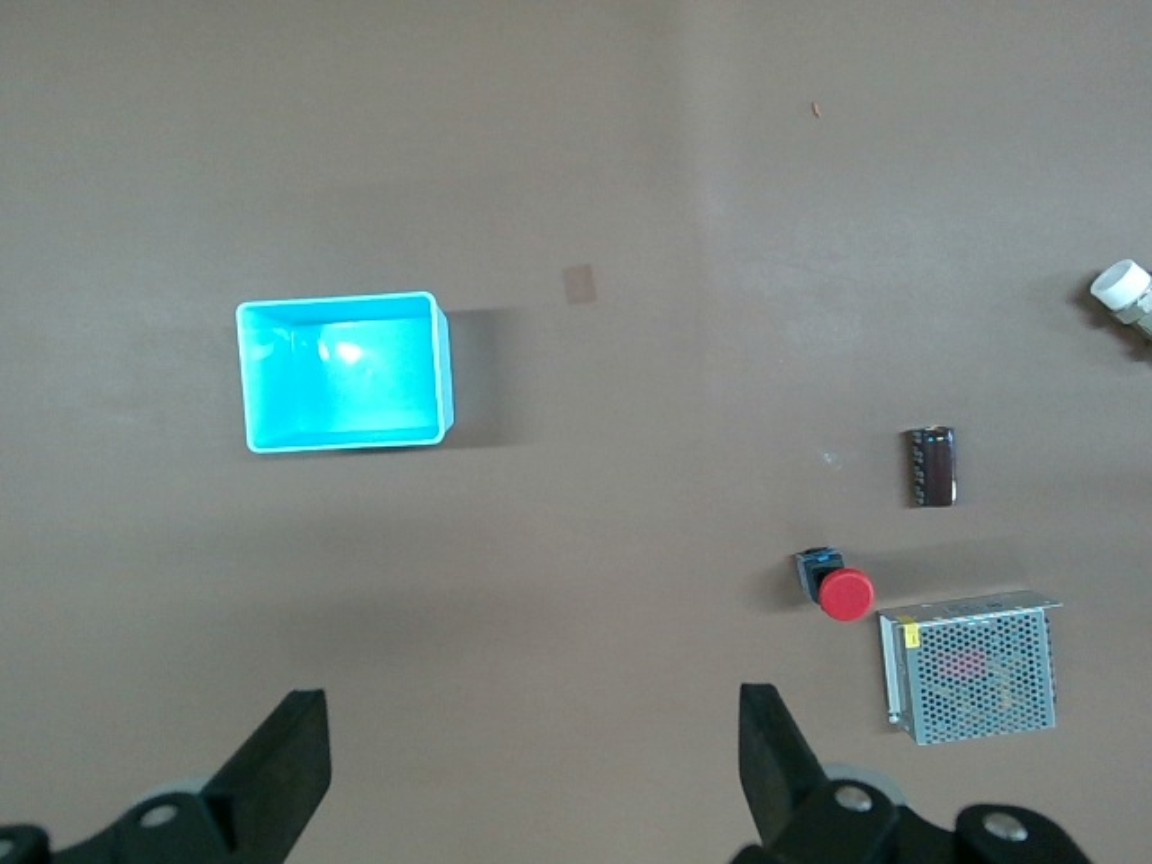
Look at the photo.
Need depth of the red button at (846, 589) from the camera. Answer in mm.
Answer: 495 millimeters
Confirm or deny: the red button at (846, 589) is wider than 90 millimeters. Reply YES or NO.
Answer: NO
